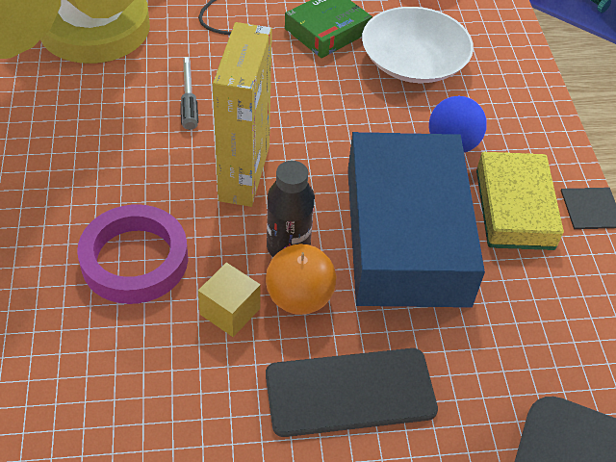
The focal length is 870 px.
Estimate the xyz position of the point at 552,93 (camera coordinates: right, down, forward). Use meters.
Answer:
(0.301, -0.169, 1.067)

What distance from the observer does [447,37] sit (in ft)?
3.613

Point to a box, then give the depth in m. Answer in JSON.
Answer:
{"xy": [243, 113], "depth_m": 0.823}

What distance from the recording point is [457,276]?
82.1cm

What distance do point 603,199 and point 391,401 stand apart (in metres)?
0.359

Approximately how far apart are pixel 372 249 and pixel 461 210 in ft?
0.347

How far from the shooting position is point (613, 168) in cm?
186.5

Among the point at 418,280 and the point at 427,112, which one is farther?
the point at 427,112

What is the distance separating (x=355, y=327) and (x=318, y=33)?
0.412 m

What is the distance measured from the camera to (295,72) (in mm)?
1068

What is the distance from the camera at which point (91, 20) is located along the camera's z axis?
3.414ft

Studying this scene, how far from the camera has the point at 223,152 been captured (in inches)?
34.29

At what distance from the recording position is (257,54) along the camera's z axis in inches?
32.63

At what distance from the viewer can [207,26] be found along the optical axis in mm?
1107

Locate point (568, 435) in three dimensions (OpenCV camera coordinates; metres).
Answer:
(0.232, 0.182, 0.771)

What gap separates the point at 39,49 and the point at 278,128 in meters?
0.321

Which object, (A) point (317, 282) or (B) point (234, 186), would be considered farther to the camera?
(B) point (234, 186)

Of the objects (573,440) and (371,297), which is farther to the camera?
(371,297)
